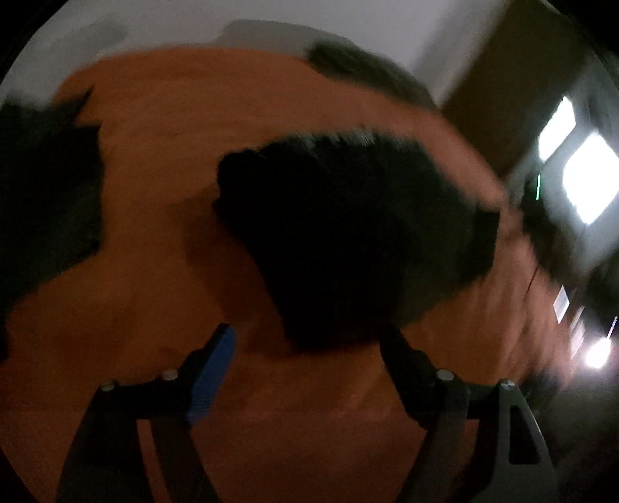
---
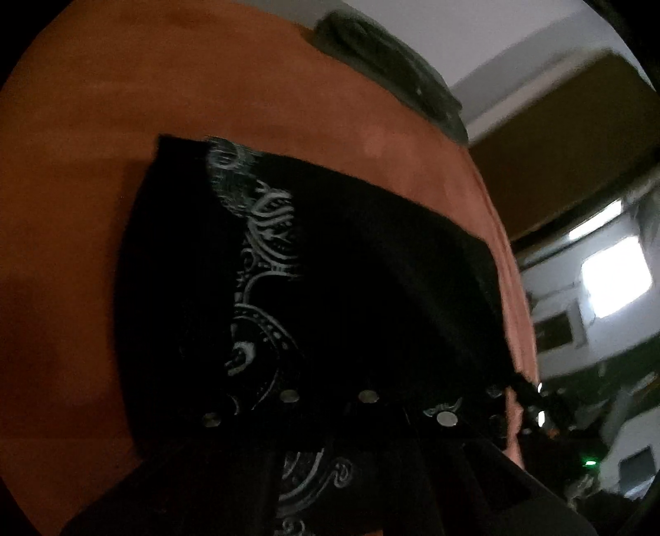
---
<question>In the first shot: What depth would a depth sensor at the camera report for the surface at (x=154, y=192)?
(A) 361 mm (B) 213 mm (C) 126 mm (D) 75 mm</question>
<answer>(B)</answer>
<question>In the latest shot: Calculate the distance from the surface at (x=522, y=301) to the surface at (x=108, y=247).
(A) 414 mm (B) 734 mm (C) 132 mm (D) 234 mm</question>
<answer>(B)</answer>
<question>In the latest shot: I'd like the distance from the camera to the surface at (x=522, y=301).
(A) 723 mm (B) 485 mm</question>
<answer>(B)</answer>
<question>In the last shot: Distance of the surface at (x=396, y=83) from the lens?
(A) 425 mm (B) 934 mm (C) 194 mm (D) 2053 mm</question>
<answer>(A)</answer>
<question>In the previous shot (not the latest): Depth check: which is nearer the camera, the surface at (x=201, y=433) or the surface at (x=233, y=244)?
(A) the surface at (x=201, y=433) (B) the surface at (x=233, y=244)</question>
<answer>(A)</answer>
